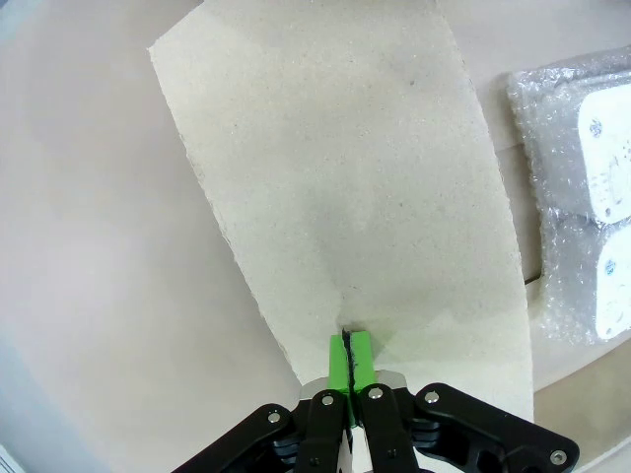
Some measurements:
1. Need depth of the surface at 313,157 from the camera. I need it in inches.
I'd say 4.8 inches.
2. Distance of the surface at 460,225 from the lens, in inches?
4.5 inches or so.
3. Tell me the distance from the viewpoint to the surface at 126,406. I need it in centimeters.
Estimated at 31.0 centimeters.
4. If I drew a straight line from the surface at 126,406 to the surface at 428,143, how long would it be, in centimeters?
Roughly 36.9 centimeters in a straight line.
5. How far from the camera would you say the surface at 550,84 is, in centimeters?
Roughly 18.1 centimeters from the viewpoint.
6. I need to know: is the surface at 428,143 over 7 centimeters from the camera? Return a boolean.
true
